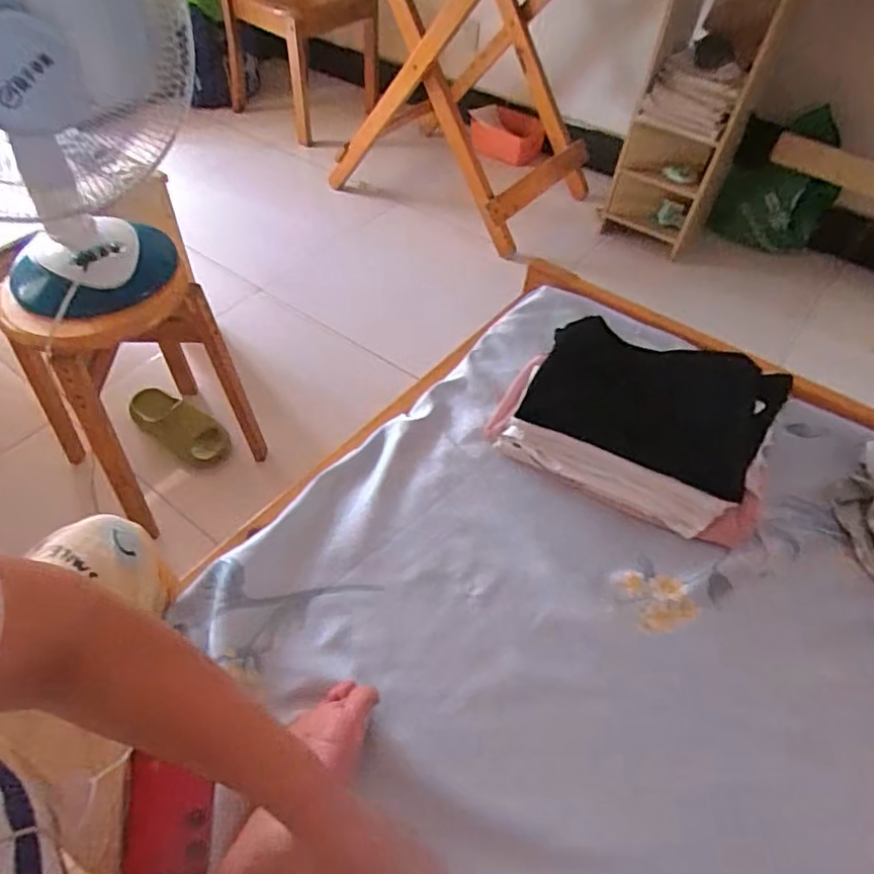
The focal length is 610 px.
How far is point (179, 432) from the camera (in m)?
1.277
